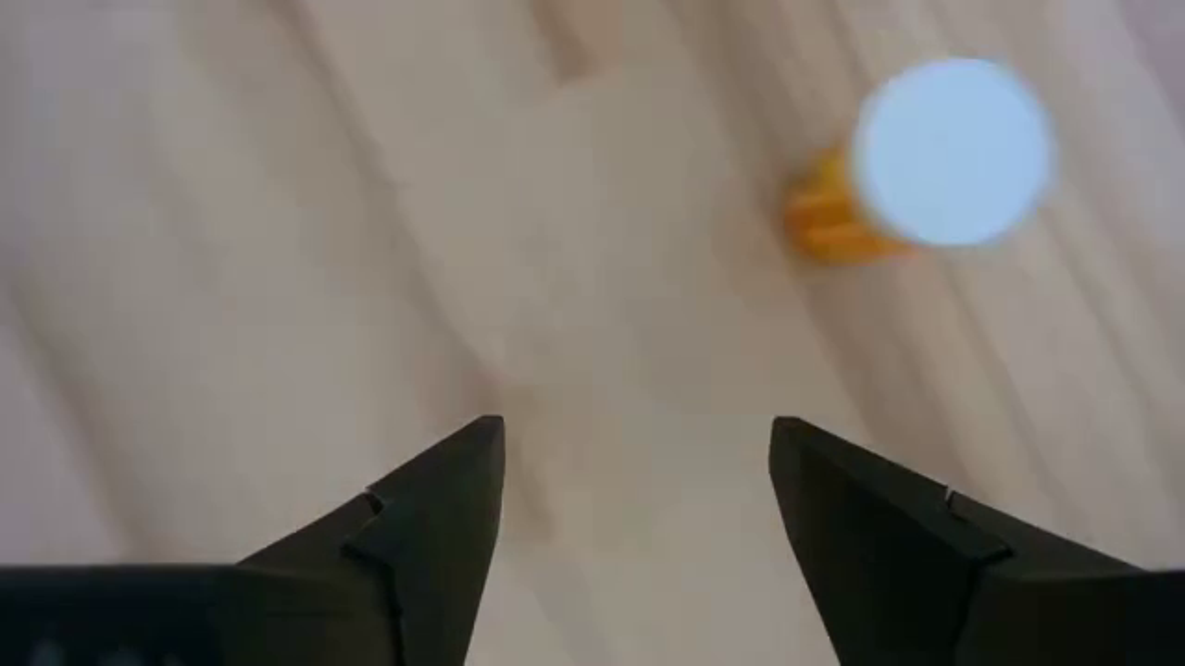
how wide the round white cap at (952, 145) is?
Around 0.044 m across.
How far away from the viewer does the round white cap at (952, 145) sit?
0.135 m or so.
